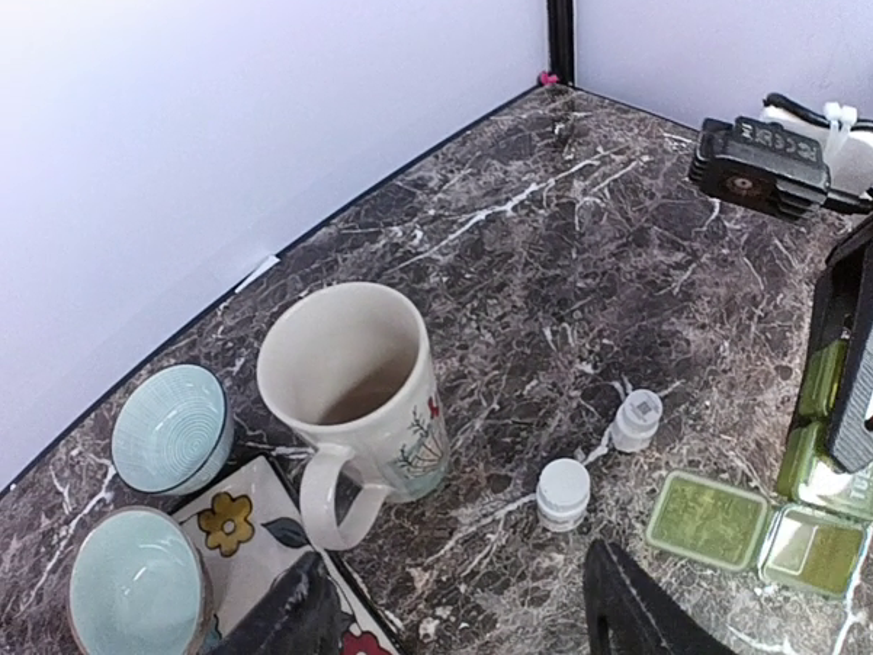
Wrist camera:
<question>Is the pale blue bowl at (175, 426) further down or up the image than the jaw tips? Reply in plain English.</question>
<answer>The pale blue bowl at (175, 426) is further up in the image.</answer>
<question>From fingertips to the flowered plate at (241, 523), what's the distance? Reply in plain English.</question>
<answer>roughly 0.30 metres</answer>
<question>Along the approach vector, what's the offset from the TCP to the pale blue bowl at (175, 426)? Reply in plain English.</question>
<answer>0.23 metres forward.</answer>
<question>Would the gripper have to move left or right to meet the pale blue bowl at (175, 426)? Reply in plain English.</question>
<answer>For the pale blue bowl at (175, 426), it's left.</answer>
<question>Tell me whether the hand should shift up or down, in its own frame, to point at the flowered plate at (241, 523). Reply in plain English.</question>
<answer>Shift down.</answer>
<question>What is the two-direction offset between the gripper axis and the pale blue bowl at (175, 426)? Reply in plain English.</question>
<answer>Shift 0.23 metres left and 0.15 metres down.</answer>
